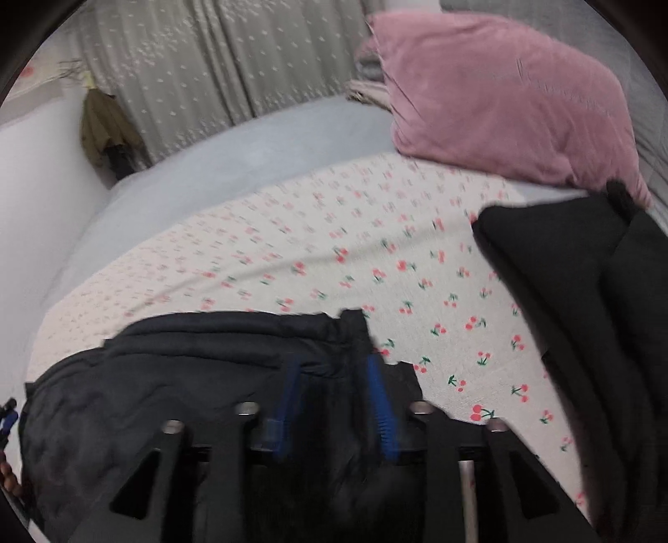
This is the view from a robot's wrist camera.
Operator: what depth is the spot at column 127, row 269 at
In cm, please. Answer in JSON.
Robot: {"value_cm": 39.2}
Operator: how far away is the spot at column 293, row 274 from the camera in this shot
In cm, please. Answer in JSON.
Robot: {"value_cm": 27.9}
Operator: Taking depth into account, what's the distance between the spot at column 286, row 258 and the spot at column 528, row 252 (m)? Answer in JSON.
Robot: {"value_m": 0.250}
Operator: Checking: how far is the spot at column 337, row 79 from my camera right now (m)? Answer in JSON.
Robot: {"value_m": 1.628}
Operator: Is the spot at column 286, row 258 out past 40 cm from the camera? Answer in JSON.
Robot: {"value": false}
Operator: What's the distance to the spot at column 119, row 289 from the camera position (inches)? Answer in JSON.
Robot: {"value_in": 14.0}
